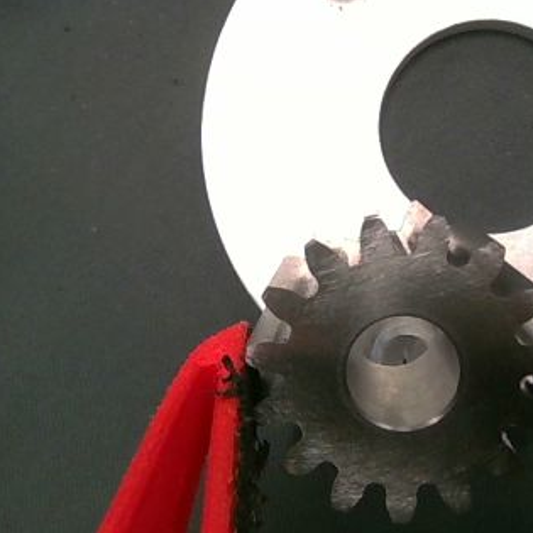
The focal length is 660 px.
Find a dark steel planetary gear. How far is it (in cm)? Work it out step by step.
Location: (434, 376)
Edge pixels: (301, 473), (494, 243)
Apparent size = √((494 - 301)² + (473 - 243)²) = 300 px
True size ≈ 4.1 cm
Distance from the camera = focal length × true size / apparent size = 660 × 4.1 / 300 = 9.0 cm
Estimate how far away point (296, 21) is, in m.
0.154
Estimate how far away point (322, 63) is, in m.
0.153
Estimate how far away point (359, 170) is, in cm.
15.1
